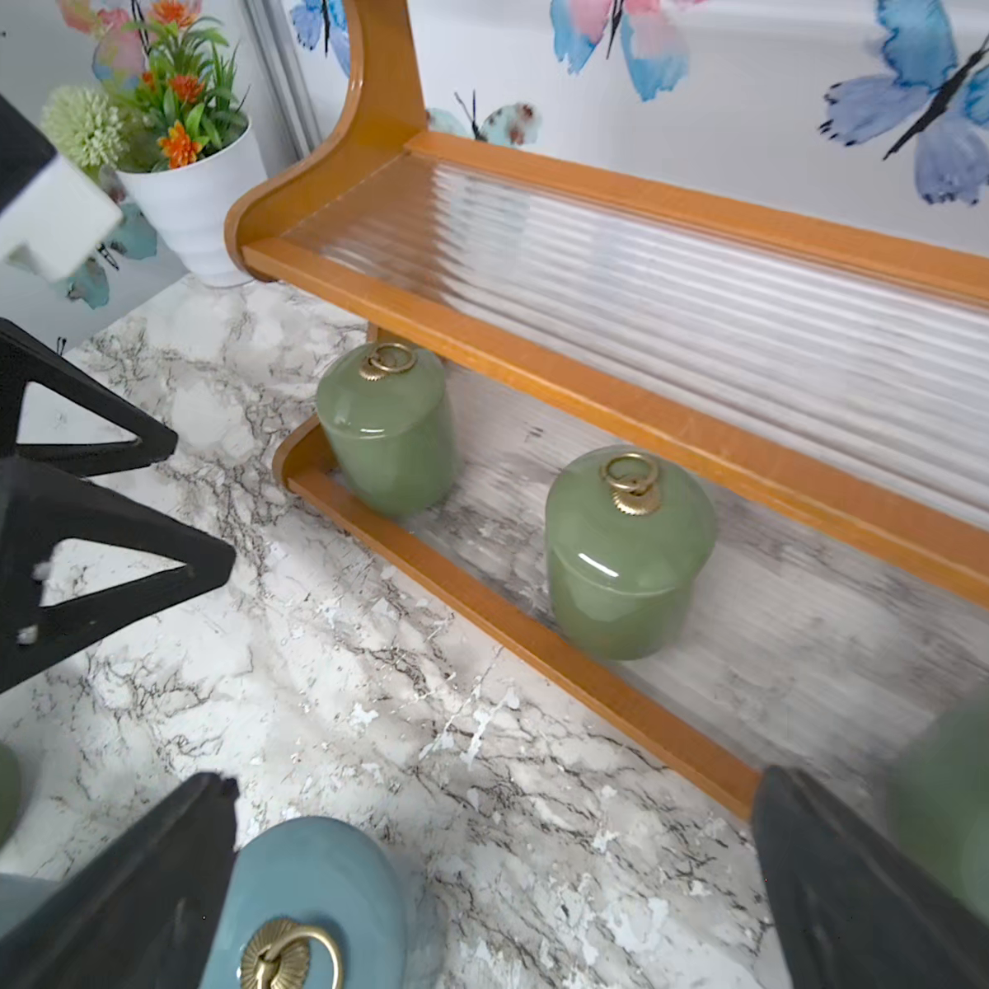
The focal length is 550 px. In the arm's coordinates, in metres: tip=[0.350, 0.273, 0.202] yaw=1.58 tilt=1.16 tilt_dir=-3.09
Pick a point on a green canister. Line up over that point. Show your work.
Green canister: pixel (628, 517)
Spot straight below the gripper: (536, 919)
Error right in the image ≈ 0.048 m
Error up in the image ≈ 0.120 m
Image right, in the arm's axes = (cos(yaw), sin(yaw)) = (cos(1.58), sin(1.58)) = (-0.009, 1.000)
Image up, in the arm's axes = (-sin(yaw), cos(yaw)) = (-1.000, -0.009)
Move = error right · image right + error up · image up = 0.048 · (-0.009, 1.000) + 0.120 · (-1.000, -0.009) = (-0.120, 0.047) m
Goal = tip + move = (0.350, 0.273) + (-0.120, 0.047) = (0.230, 0.320) m
Length of the move = √((-0.120)² + 0.047²) = 0.129 m
Lined up already (within 0.02 m)? 0.129 ≥ 0.02, so no
